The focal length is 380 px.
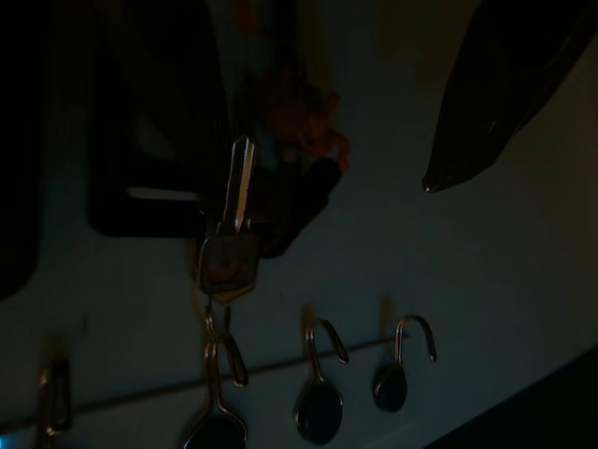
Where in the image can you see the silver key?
(228, 253)

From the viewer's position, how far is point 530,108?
2.94 inches
